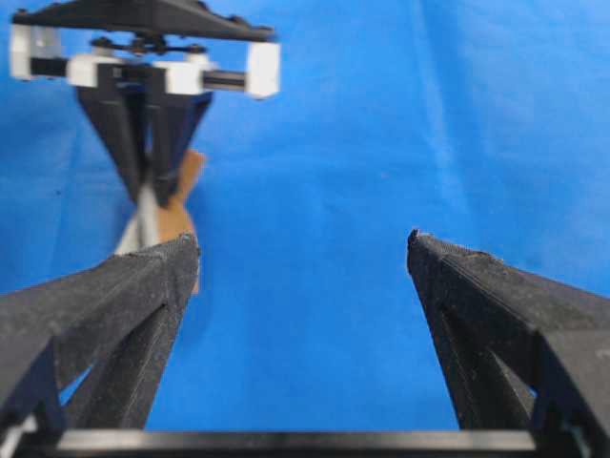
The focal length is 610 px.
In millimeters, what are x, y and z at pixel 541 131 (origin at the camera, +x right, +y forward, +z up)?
(170, 415, 64)

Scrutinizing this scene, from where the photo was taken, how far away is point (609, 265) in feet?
1.172

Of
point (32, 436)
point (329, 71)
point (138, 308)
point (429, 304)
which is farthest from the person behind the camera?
point (329, 71)

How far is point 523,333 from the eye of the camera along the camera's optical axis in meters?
0.093

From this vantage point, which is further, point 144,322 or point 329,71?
point 329,71

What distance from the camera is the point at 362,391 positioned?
0.336 metres

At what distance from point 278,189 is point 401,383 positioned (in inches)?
6.03

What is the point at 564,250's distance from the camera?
1.201ft

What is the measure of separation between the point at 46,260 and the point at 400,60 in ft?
0.965

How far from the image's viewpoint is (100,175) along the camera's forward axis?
0.438m

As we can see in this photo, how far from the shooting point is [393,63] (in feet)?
1.516

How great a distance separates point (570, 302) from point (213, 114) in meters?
0.382

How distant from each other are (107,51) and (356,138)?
0.601 ft

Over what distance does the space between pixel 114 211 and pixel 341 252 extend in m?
0.161

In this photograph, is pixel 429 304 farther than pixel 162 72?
No

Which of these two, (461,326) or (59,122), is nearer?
(461,326)

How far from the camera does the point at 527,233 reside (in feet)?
1.231

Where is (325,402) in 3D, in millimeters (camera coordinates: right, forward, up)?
(17, 335, -98)

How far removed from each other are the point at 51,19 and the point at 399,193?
23.0cm

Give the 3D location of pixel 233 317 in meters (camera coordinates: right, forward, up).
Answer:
(-0.037, 0.368, -0.056)

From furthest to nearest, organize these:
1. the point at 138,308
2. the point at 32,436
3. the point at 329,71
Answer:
the point at 329,71 > the point at 138,308 > the point at 32,436

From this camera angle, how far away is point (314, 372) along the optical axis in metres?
0.344

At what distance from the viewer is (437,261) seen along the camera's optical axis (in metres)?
0.138
